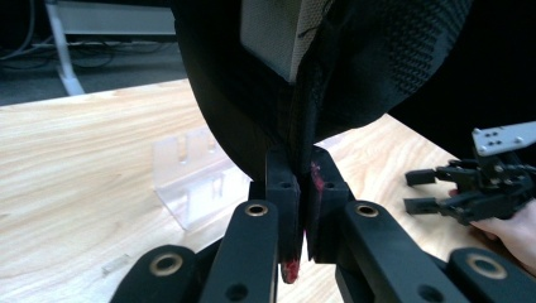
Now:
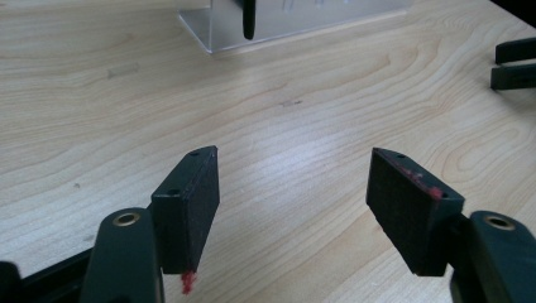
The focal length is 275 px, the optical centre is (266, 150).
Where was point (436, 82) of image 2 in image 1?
hidden
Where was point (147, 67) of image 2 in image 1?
[135, 257]
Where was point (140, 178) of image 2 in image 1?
out of view
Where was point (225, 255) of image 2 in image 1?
out of view
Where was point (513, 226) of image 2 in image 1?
on the gripper
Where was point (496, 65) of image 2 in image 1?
[409, 187]
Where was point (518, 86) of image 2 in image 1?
[424, 213]
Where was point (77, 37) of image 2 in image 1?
[73, 236]
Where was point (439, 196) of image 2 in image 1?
on the gripper
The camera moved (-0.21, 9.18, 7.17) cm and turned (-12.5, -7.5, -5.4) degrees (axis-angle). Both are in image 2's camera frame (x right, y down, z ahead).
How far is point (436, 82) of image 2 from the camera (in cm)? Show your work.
Same point in image 1: hidden, so can't triangulate
Depth ~ 27.5 cm
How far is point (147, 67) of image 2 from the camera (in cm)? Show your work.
Same point in image 1: (135, 257)
Lens distortion: small
Corrected for the turn = (135, 257) rotated by (12.5, 7.5, 5.4) degrees = (177, 179)
Parallax in y = 179 - 67 = 112 px
Pixels from centre = 179 - 150 = 29 px
Depth = (focal length * move down - pixels from centre * move ahead) / parallax = (275 * 9.18 - 29 * 7.17) / 112 = (2524.5 - 207.93) / 112 = 2316.57 / 112 = 20.7 cm
